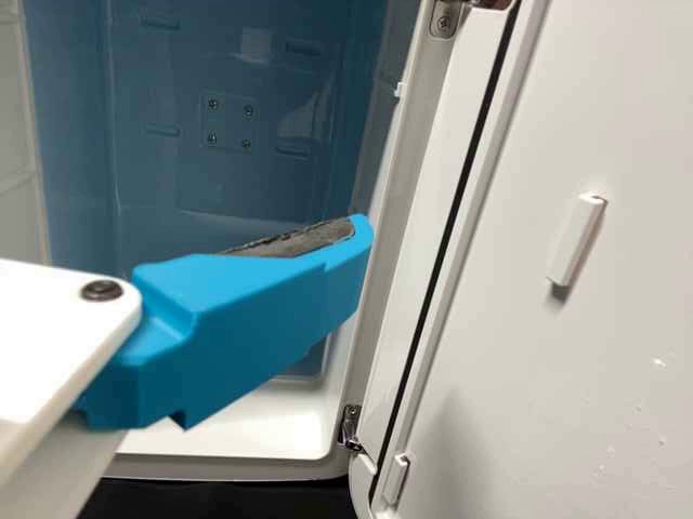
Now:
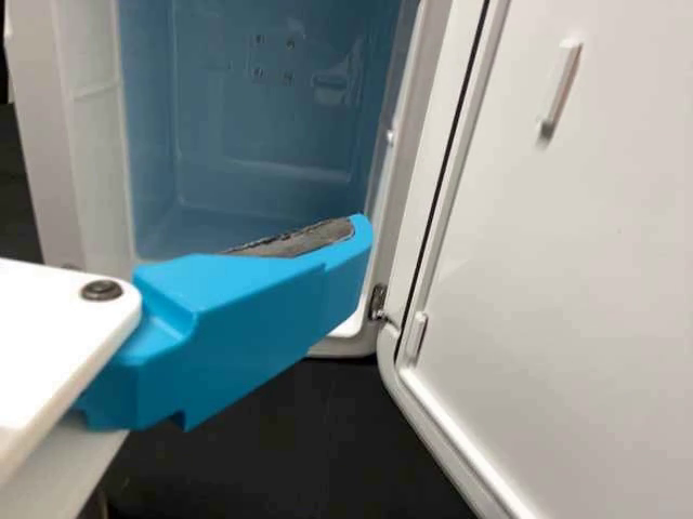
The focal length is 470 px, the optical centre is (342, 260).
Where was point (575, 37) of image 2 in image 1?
[596, 191]
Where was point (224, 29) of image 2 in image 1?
[172, 93]
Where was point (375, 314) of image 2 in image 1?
[346, 438]
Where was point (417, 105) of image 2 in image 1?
[395, 217]
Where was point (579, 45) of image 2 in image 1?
[604, 202]
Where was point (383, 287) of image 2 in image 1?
[356, 407]
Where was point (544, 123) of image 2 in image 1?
[555, 283]
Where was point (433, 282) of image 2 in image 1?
[416, 421]
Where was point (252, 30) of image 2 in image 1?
[205, 95]
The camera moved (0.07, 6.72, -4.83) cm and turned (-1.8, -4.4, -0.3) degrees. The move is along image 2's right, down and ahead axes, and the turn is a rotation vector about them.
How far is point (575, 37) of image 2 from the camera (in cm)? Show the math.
In image 1: (596, 191)
Lens distortion: small
With the camera's turn undone = (596, 191) rotated by (1.8, 4.4, 0.3) degrees = (647, 174)
Parallax in y = 174 - 37 = 137 px
Pixels from centre = 174 - 260 = -86 px
Depth = (focal length * move down - pixels from centre * move ahead) / parallax = (470 * 6.72 - (-86) * (-4.83)) / 137 = (3158.4 - 415.38) / 137 = 2743.02 / 137 = 20.0 cm
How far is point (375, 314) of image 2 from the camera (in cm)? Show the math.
In image 1: (346, 438)
Lens distortion: small
With the camera's turn undone = (346, 438) rotated by (1.8, 4.4, 0.3) degrees = (381, 422)
Parallax in y = 422 - 314 = 108 px
Pixels from centre = 422 - 260 = 162 px
Depth = (focal length * move down - pixels from centre * move ahead) / parallax = (470 * 6.72 - 162 * (-4.83)) / 108 = (3158.4 - (-782.46)) / 108 = 3940.86 / 108 = 36.5 cm
